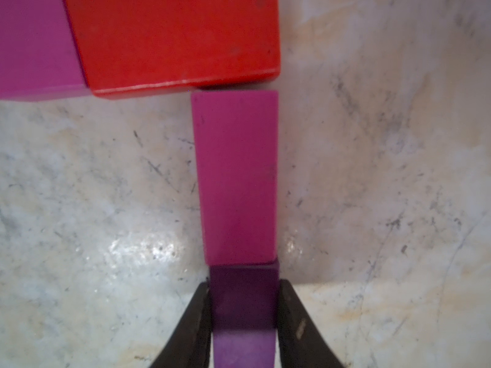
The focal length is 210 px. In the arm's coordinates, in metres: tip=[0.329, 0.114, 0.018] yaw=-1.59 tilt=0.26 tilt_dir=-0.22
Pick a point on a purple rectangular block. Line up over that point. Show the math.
Purple rectangular block: pixel (243, 306)
Where the gripper would land: (242, 299)
Error right in the picture ~ 0.000 m
Error up in the picture ~ 0.002 m
Picture right, in the arm's axes = (cos(yaw), sin(yaw)) = (cos(-1.59), sin(-1.59)) = (-0.019, -1.000)
Picture up, in the arm's axes = (-sin(yaw), cos(yaw)) = (1.000, -0.019)
Move = error right * picture right + error up * picture up = 0.000 * (-0.019, -1.000) + 0.002 * (1.000, -0.019) = (0.002, 0.000) m
Goal = tip + move = (0.329, 0.114) + (0.002, 0.000) = (0.331, 0.114) m
Length of the move = sqrt(0.002**2 + 0.000**2) = 0.002 m
Lined up before the move (within 0.02 m)? 0.002 < 0.02, so yes
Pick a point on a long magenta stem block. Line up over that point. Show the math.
Long magenta stem block: pixel (236, 178)
Where the gripper would land: (242, 299)
Error right in the picture ~ -0.004 m
Error up in the picture ~ 0.055 m
Picture right, in the arm's axes = (cos(yaw), sin(yaw)) = (cos(-1.59), sin(-1.59)) = (-0.019, -1.000)
Picture up, in the arm's axes = (-sin(yaw), cos(yaw)) = (1.000, -0.019)
Move = error right * picture right + error up * picture up = -0.004 * (-0.019, -1.000) + 0.055 * (1.000, -0.019) = (0.055, 0.003) m
Goal = tip + move = (0.329, 0.114) + (0.055, 0.003) = (0.384, 0.117) m
Length of the move = sqrt(0.055**2 + 0.003**2) = 0.055 m
Lined up before the move (within 0.02 m)? 0.055 >= 0.02, so no
